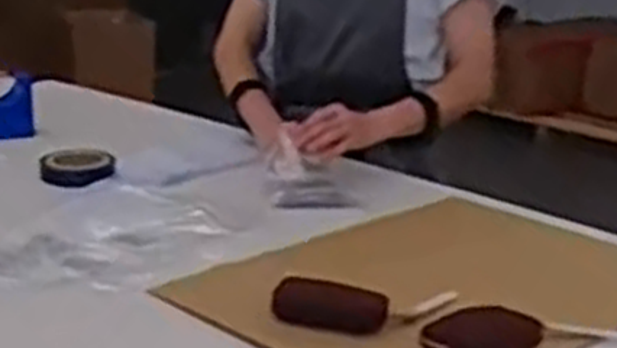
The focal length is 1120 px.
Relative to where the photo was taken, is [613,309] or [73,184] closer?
[613,309]

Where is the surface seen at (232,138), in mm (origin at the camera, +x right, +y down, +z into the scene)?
(-117, -55, 1725)

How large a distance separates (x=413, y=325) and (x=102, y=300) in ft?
1.22

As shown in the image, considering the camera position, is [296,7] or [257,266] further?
[296,7]

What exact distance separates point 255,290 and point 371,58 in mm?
638

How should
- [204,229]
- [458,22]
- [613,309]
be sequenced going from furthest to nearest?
[458,22]
[204,229]
[613,309]

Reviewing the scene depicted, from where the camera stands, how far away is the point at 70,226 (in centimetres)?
132.7

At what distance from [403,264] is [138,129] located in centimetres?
59.9

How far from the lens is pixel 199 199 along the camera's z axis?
4.953ft

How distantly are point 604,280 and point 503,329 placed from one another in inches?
7.10

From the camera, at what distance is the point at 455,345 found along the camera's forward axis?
1.08 m

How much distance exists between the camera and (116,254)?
128.5 cm

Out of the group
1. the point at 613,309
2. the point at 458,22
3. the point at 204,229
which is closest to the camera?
the point at 613,309

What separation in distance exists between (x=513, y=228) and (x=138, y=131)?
2.186 ft

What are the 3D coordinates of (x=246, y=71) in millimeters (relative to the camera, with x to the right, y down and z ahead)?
(-98, -162, 1784)

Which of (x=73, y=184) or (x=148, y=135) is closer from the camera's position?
(x=73, y=184)

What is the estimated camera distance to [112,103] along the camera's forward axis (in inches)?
68.74

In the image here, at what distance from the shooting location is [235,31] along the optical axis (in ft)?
5.79

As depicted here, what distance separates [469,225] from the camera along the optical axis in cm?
128.9

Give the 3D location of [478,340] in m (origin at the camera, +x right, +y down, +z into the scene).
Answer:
(0.158, 0.156, 1.086)

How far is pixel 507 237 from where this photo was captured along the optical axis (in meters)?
1.27

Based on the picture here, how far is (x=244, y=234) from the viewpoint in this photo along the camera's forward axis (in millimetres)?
1449

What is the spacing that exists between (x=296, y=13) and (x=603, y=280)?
2.428 ft
